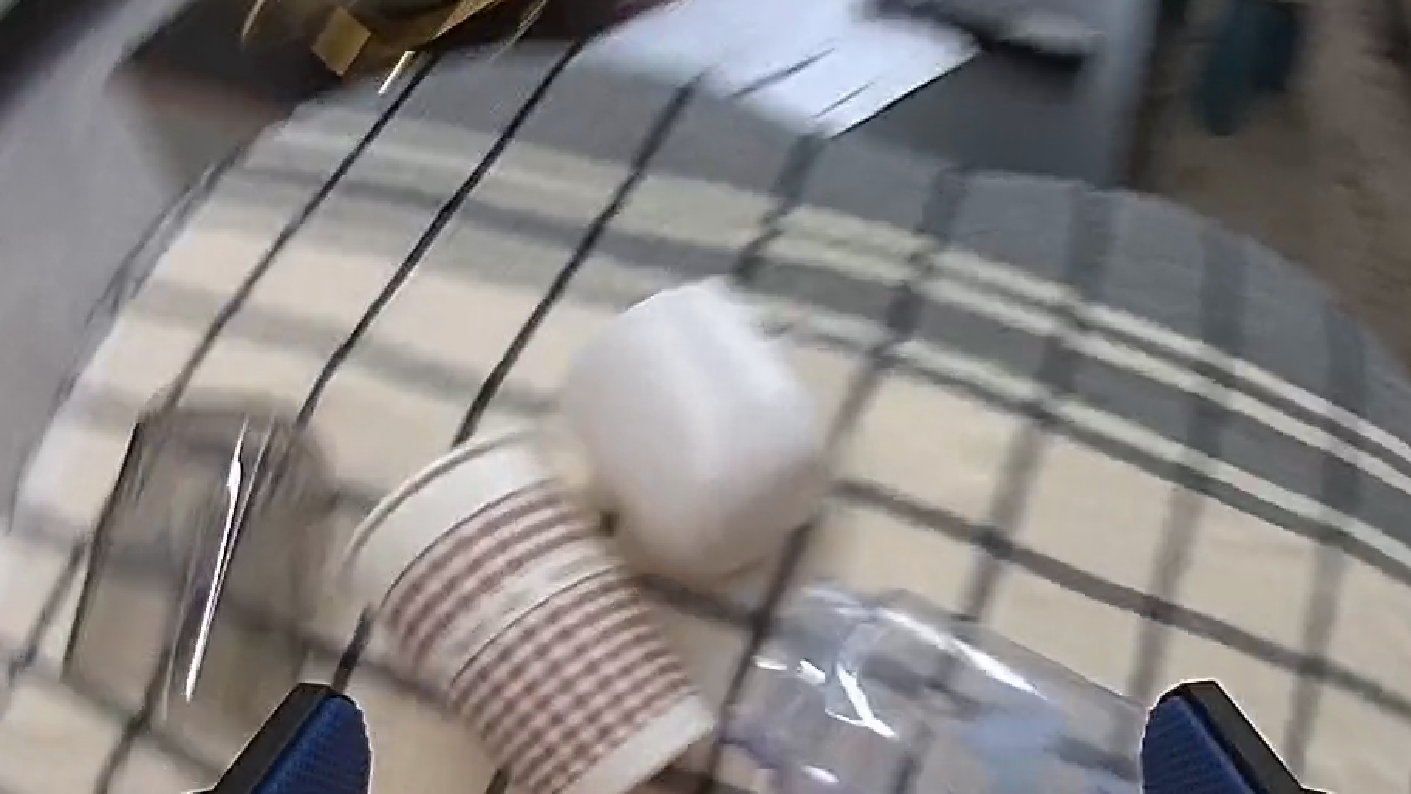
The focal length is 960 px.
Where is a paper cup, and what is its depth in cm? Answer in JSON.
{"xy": [502, 590], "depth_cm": 22.7}
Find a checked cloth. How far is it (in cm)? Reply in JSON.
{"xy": [1111, 429], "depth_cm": 32.6}
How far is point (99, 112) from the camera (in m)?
1.149
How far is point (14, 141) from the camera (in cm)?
112.1
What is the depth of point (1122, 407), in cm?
33.1
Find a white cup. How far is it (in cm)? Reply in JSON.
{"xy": [690, 415], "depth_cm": 25.6}
